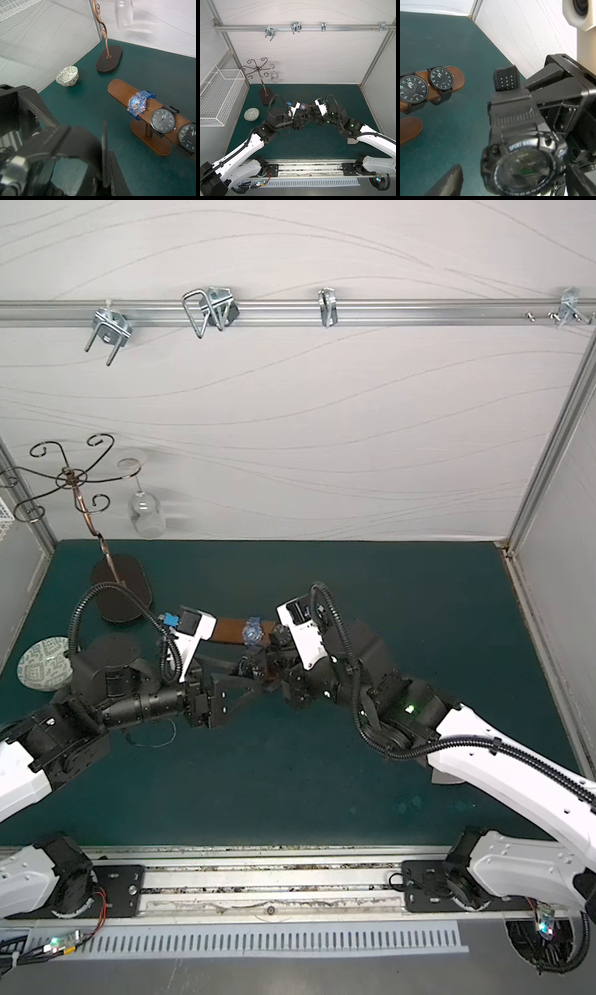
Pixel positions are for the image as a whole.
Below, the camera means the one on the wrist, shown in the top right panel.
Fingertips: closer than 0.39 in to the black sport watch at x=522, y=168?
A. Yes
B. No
B
